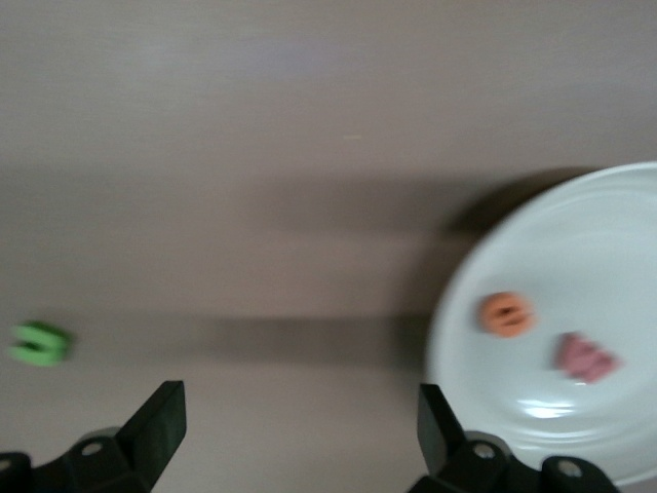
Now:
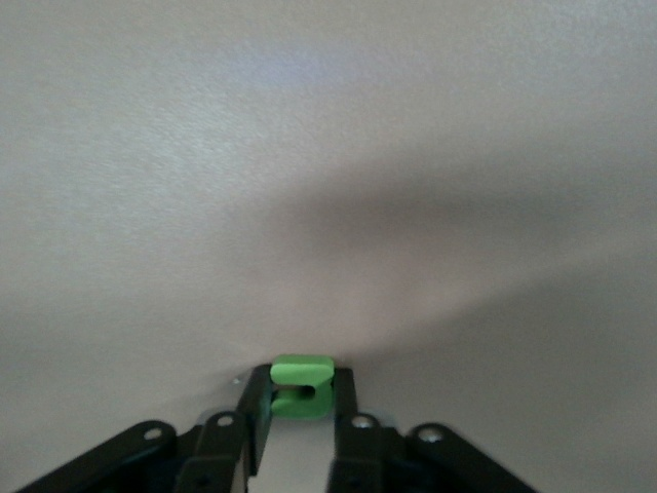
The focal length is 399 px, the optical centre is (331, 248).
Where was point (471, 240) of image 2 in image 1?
[165, 287]
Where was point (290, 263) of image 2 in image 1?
[43, 264]
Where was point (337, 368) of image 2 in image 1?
[62, 337]
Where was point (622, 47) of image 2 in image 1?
[278, 207]
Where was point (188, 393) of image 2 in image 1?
out of view
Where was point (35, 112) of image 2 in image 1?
out of view
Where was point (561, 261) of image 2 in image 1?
[218, 316]
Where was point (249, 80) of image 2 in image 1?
[36, 141]
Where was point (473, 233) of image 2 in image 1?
[167, 284]
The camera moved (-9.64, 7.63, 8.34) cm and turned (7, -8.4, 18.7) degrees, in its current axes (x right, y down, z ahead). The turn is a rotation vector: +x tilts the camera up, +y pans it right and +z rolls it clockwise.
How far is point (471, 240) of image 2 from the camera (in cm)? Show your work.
Same point in image 1: (165, 287)
Lens distortion: small
Without the rotation = (165, 287) rotated by (-7, 8.4, -18.7) degrees = (254, 375)
Disparity in x = 254 - 471 = -217 px
Pixels from centre = 254 - 331 = -77 px
Depth = (focal length × move right - pixels from centre × move ahead) / disparity = (399 × (-9.64) - (-77) × 8.34) / (-217) = (-3846.36 - (-642.18)) / (-217) = -3204.18 / (-217) = 14.8 cm
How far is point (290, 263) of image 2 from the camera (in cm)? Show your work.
Same point in image 1: (43, 264)
Lens distortion: small
Without the rotation = (43, 264) rotated by (-7, 8.4, -18.7) degrees = (143, 386)
Disparity in x = 143 - 290 = -147 px
Pixels from centre = 143 - 331 = -188 px
Depth = (focal length × move right - pixels from centre × move ahead) / disparity = (399 × (-9.64) - (-188) × 8.34) / (-147) = (-3846.36 - (-1567.92)) / (-147) = -2278.44 / (-147) = 15.5 cm
